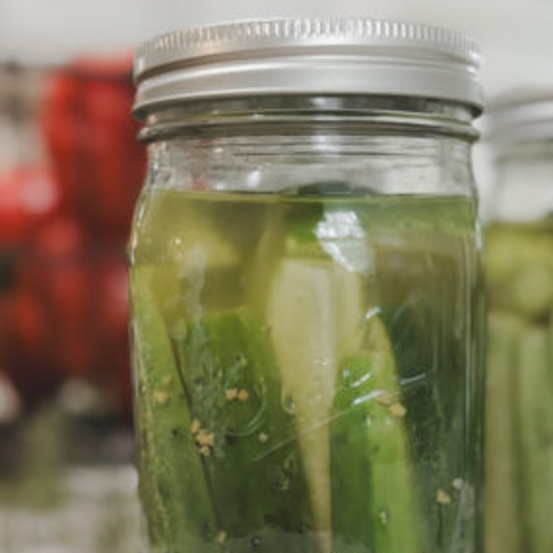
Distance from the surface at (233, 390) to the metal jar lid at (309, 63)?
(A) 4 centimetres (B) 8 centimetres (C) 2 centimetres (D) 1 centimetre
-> (B) 8 centimetres
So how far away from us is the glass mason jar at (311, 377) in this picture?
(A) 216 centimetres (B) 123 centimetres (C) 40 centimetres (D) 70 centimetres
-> (C) 40 centimetres
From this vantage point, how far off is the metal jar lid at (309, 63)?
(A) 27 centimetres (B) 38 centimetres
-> (B) 38 centimetres
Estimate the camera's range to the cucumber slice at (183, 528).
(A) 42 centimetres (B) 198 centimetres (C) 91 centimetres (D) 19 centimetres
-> (A) 42 centimetres
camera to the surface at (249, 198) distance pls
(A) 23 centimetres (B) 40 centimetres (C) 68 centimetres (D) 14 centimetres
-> (B) 40 centimetres
